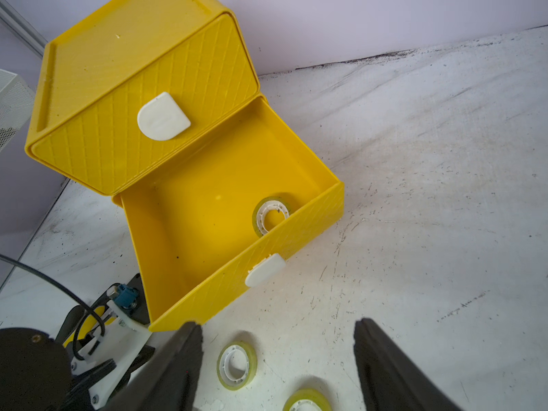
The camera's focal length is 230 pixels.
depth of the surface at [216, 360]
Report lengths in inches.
Its depth is about 11.1 inches.

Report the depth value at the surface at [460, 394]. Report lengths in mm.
It's 209 millimetres away.

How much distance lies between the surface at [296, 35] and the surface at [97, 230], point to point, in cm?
About 51.1 centimetres.

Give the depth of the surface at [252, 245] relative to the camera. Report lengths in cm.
18.0 centimetres, roughly.

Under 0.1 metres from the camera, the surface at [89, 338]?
No

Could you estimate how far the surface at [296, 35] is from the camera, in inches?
Around 16.5 inches.

